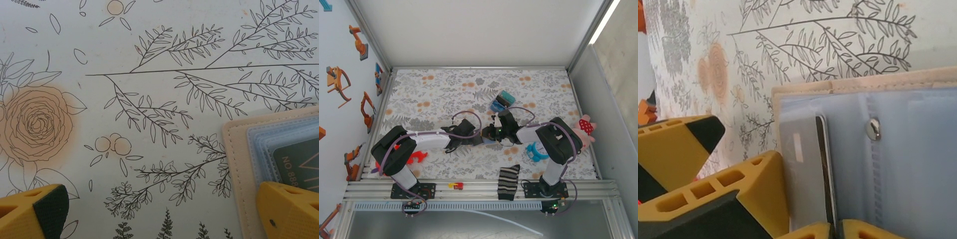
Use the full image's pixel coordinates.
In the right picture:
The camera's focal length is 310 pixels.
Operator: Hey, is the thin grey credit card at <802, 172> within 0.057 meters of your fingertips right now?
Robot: Yes.
